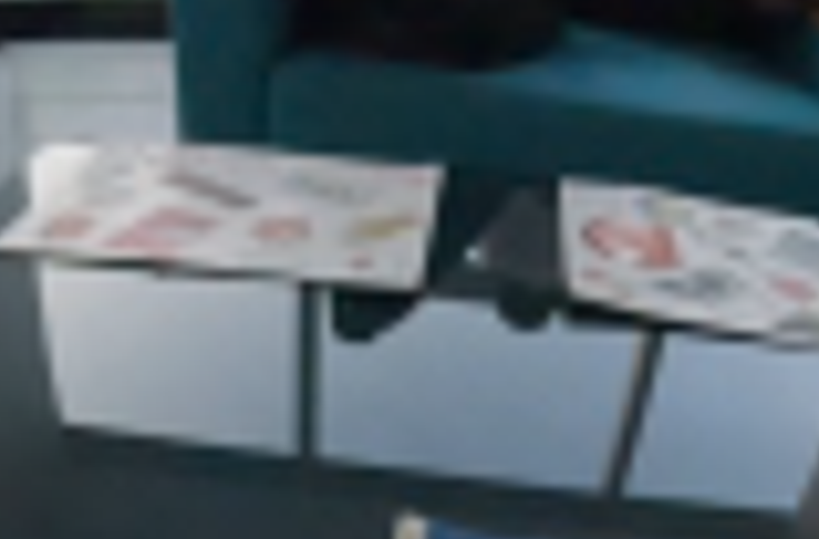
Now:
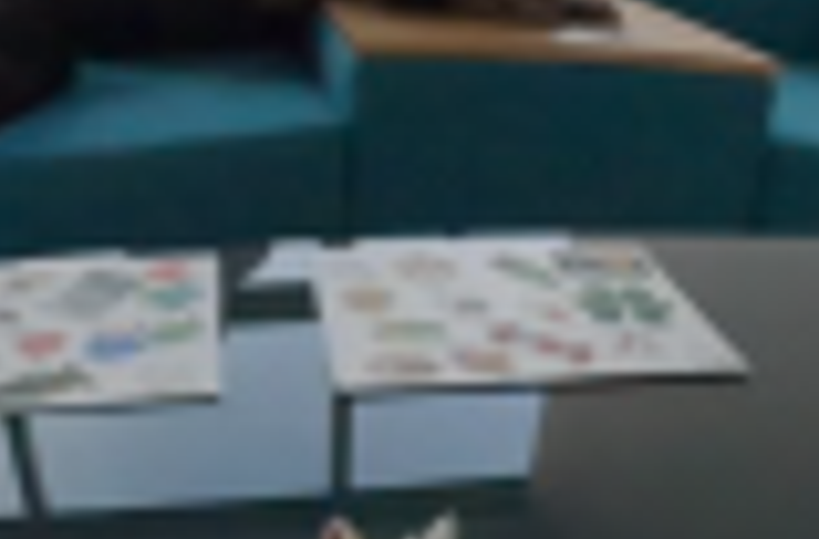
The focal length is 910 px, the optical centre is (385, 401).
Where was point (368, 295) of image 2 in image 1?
out of view
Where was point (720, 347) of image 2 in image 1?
out of view
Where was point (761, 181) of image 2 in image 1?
out of view
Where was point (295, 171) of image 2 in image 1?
out of view
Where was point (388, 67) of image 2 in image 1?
out of view
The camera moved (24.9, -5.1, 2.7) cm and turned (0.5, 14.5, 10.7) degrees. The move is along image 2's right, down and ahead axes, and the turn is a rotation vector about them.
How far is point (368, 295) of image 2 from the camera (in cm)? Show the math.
Match in image 1: out of view, so can't triangulate
Depth by eye ≈ 48.4 cm
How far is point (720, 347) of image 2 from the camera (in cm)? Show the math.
Match in image 1: out of view, so can't triangulate
Depth by eye ≈ 45.8 cm
